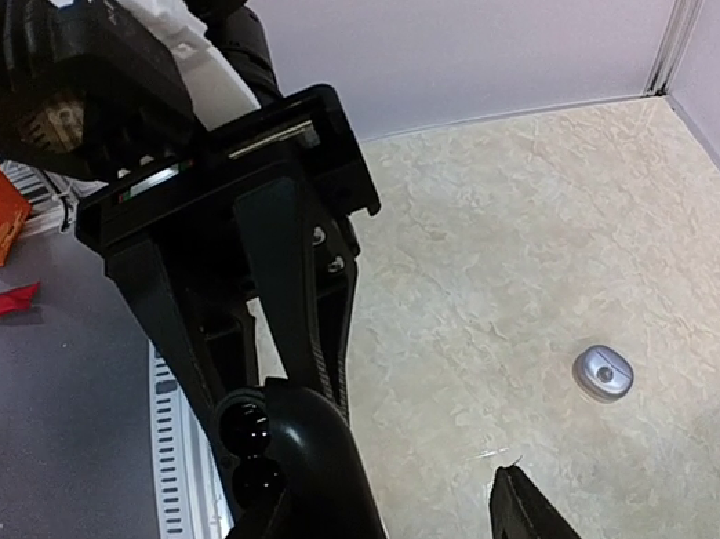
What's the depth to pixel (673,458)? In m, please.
0.382 meters

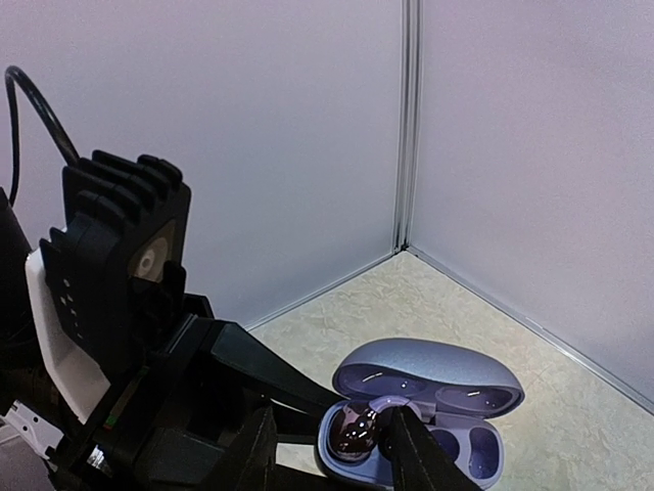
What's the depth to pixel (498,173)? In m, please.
0.587 meters

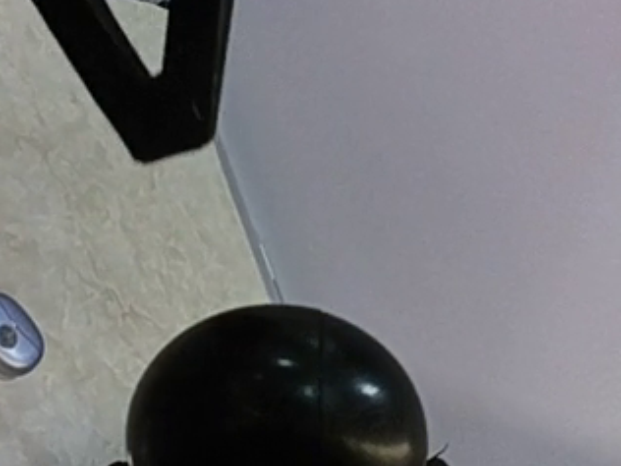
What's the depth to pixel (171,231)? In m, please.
0.661 meters

